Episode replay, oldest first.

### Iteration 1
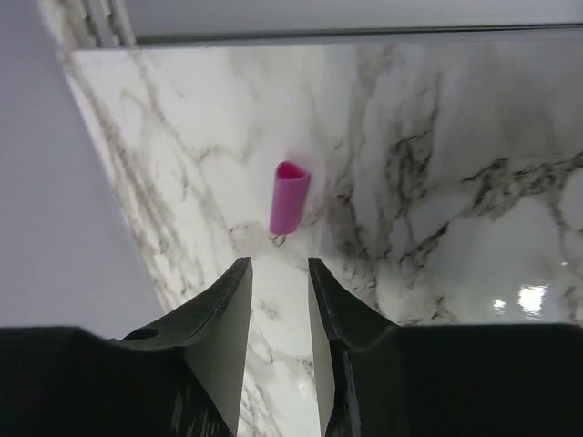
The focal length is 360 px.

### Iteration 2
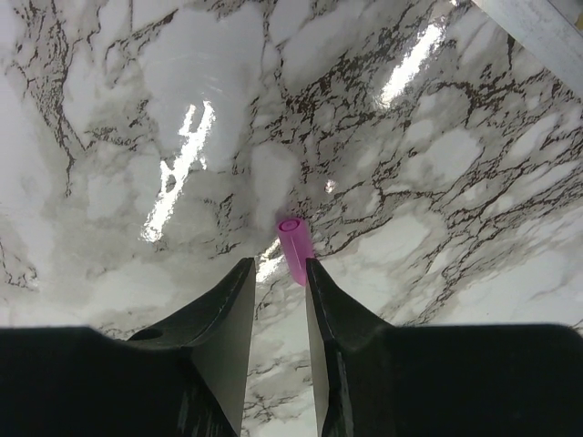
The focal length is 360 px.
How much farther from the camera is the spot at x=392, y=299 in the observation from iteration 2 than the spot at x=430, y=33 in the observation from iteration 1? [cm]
8.4 centimetres
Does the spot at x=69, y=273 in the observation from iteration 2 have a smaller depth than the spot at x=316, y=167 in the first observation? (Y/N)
N
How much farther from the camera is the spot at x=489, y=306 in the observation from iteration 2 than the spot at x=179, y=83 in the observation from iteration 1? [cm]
3.2 centimetres
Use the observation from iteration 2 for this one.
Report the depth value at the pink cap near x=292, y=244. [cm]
approx. 15.2 centimetres
